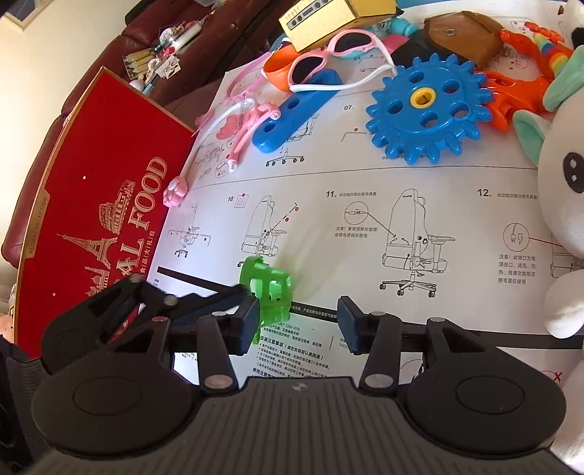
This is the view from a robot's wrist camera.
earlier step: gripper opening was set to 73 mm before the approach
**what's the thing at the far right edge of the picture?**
a white plush toy

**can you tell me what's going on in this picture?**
a black gripper is reaching toward a small green plastic piece on a printed chair assembly sheet, with toys, pink sunglasses, a blue gear and a red box around it.

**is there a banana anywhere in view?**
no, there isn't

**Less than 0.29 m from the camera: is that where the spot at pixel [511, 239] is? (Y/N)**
Y

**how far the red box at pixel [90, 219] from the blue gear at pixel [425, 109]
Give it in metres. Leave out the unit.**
0.423

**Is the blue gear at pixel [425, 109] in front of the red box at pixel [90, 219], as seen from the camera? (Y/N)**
Y

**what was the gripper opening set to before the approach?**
it was set to 73 mm.

